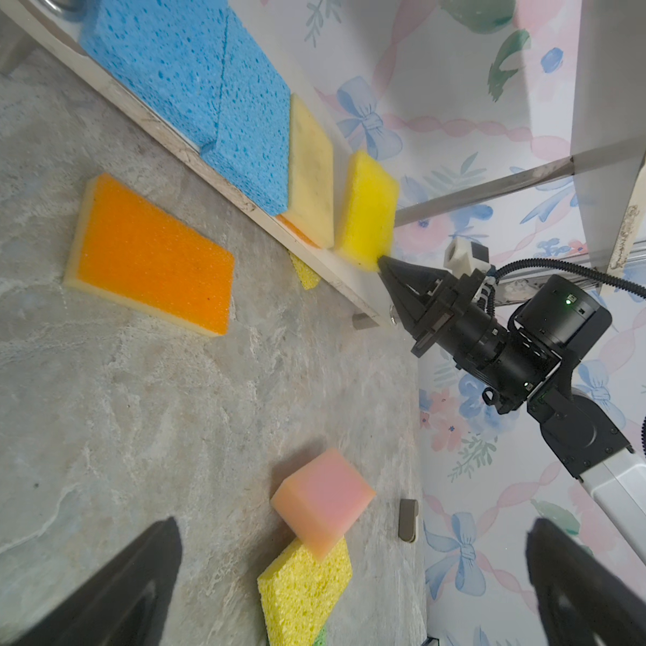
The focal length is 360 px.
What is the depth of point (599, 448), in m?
0.337
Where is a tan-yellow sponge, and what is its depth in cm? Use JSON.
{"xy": [301, 586], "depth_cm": 32.5}
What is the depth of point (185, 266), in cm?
27.7
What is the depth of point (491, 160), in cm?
63.0
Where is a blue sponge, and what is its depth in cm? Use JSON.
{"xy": [154, 41], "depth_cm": 20.6}
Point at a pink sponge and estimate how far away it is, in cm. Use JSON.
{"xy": [323, 496], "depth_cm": 35.6}
